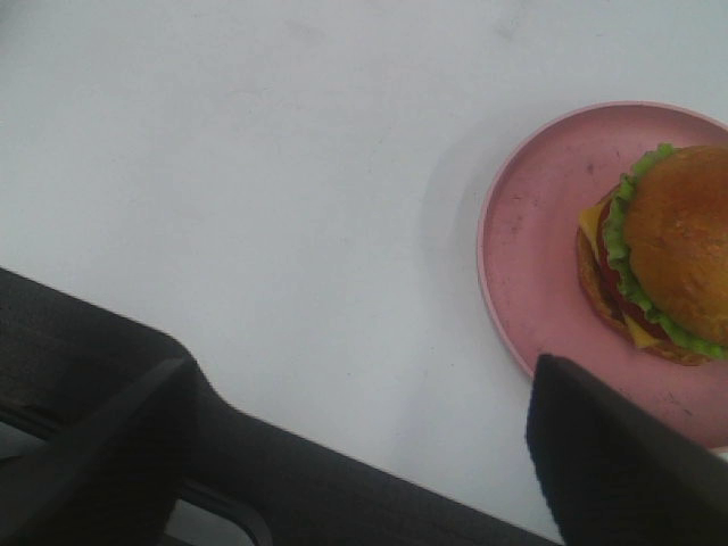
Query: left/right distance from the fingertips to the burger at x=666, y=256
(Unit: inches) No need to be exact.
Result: Around 6 in right.
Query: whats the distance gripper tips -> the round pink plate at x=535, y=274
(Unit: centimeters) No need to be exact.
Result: Looks like 25 cm.
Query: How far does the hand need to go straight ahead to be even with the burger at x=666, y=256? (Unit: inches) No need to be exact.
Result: I'd say 6 in.
